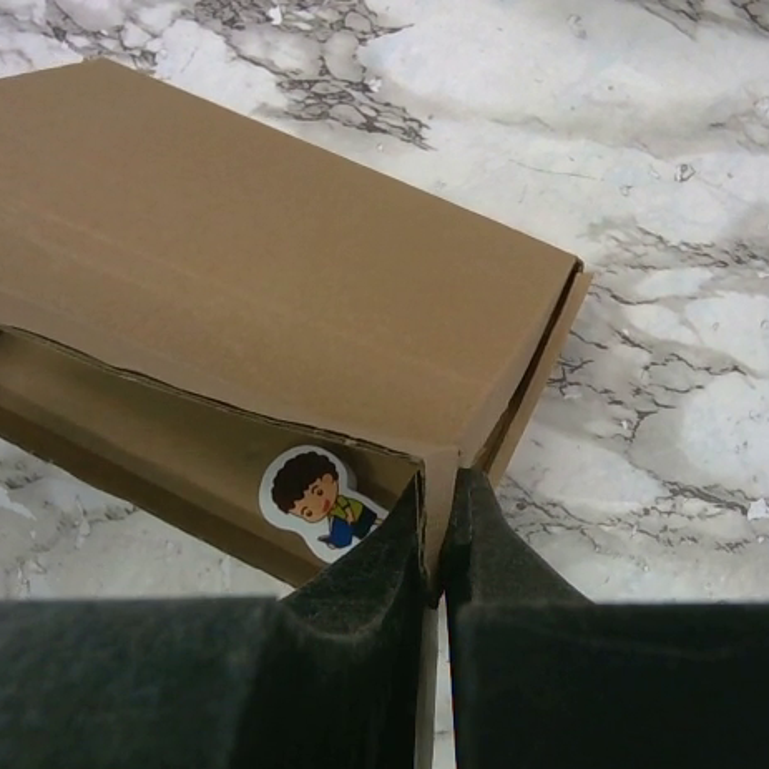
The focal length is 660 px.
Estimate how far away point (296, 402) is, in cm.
14.0
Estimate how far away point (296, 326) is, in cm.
15.7
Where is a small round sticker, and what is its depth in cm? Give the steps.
Position in the image: (311, 499)
Opposite edges: (287, 530), (347, 471)
Size in the image = sqrt((347 - 287)^2 + (530 - 471)^2) = 84 px
Real size ≈ 2.8 cm
Distance from the camera = focal length * real size / size in the image = 660 * 2.8 / 84 = 22.0 cm
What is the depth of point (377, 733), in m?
0.06
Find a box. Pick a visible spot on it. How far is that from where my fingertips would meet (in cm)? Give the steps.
Where the fingertips would meet: at (448, 482), depth ≈ 14.9 cm
Box: at (188, 294), depth ≈ 15.6 cm
Ahead = object depth - fingertip depth = 15.6 - 14.9 = 0.7 cm
Right of the fingertips ≈ -6.3 cm
Down from the fingertips ≈ -4.4 cm
Straight-line distance = sqrt(ahead^2 + right^2 + down^2) = sqrt(0.7^2 + (-6.3)^2 + (-4.4)^2) = 7.7 cm
